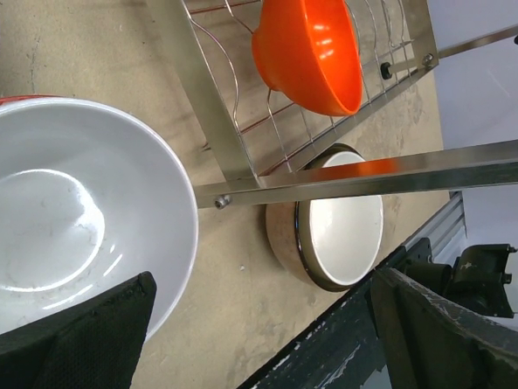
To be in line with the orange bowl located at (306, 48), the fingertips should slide 18 mm to the right.
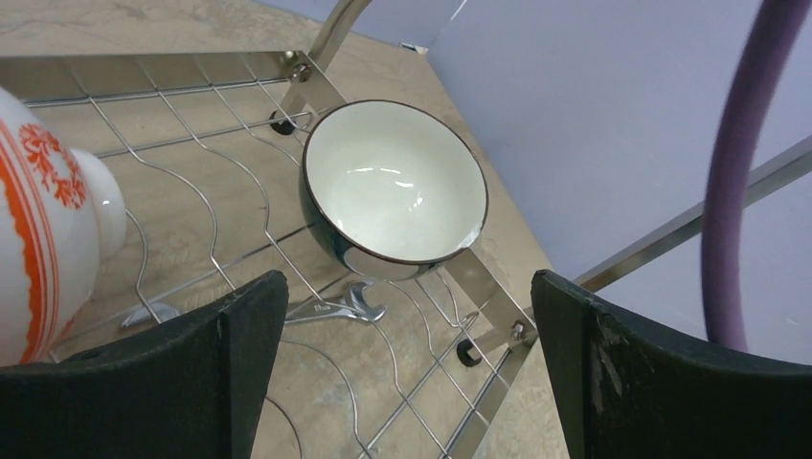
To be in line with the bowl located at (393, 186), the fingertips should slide 12 mm to the left.
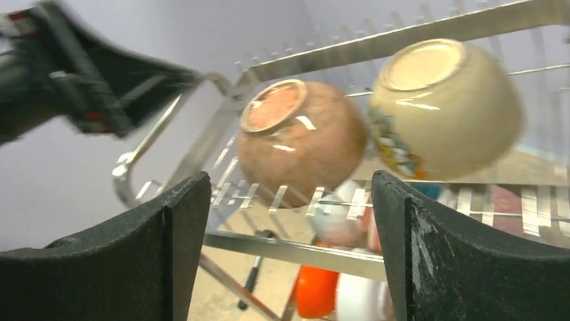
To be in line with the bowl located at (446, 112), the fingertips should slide 101 mm to the right.
